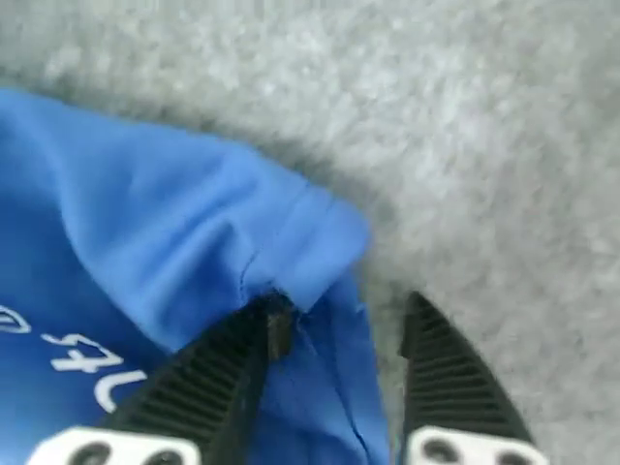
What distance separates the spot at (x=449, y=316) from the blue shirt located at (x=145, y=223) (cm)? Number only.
8.6

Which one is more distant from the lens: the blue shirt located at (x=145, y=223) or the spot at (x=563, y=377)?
spot at (x=563, y=377)

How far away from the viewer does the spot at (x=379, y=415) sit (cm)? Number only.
12.5

